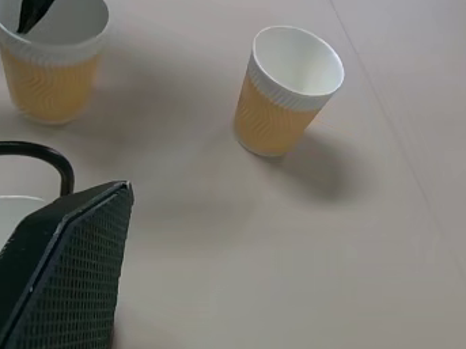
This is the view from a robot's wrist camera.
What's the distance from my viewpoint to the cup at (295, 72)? 43.1 centimeters
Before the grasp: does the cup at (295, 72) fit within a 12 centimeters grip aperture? yes
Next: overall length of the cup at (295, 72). 9.9 centimeters
